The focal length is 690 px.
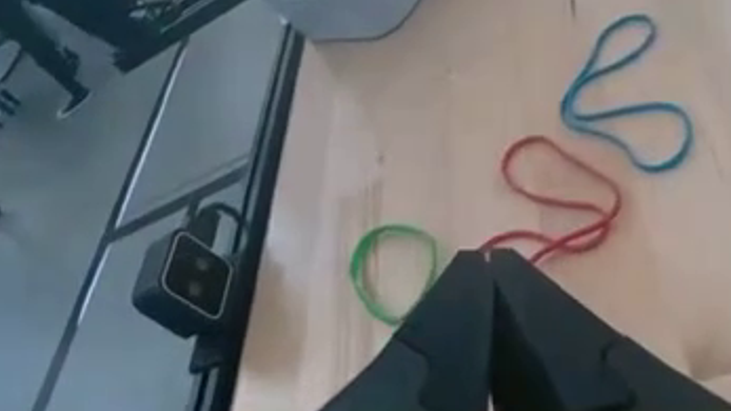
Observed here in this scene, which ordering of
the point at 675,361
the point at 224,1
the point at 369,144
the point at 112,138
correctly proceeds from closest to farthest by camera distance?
the point at 675,361
the point at 369,144
the point at 224,1
the point at 112,138

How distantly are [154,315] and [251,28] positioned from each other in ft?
1.253

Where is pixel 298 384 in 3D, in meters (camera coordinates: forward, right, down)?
(0.355, -0.033, 0.090)

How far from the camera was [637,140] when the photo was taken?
0.316 meters

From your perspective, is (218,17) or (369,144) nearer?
(369,144)

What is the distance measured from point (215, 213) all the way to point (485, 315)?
1.305 ft

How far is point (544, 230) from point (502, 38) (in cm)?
16.4

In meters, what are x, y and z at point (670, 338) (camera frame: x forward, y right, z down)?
(0.251, 0.115, 0.050)

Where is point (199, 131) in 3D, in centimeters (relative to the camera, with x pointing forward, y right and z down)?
(263.0, -62.0, -28.0)

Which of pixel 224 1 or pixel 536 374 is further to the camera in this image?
pixel 224 1

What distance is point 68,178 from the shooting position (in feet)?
10.231

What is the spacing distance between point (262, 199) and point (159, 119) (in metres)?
2.598

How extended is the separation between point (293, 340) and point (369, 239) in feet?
0.224

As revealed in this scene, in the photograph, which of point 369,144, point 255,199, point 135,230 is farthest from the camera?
point 135,230

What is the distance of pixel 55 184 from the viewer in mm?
3150

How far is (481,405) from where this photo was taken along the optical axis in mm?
61

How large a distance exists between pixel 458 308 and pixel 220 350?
1.111ft

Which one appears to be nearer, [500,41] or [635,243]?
[635,243]

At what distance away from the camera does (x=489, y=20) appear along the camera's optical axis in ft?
1.479

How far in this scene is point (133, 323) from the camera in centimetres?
203.0

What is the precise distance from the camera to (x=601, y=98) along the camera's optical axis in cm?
34.7

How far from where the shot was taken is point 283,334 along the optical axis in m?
0.386

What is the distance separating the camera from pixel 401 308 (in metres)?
0.344
